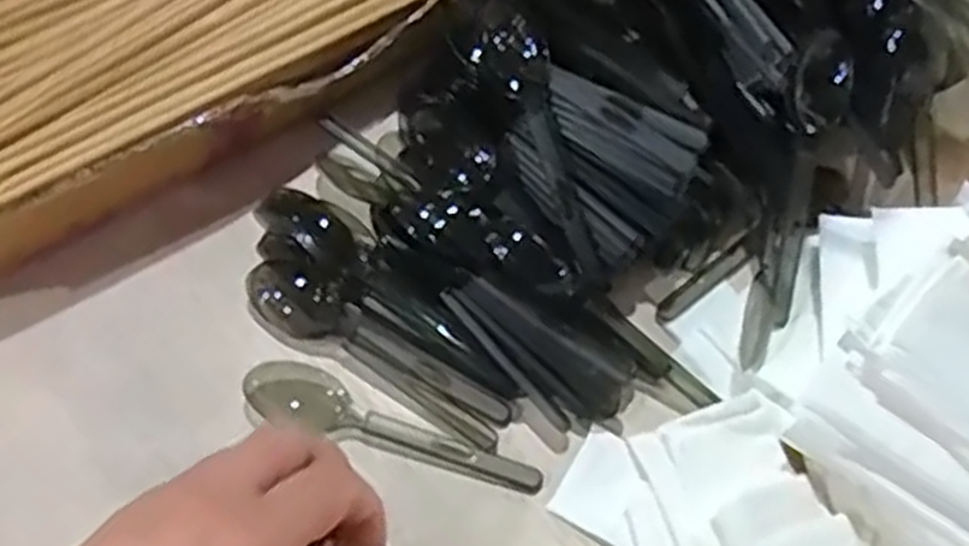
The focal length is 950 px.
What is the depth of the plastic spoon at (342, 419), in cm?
40.2
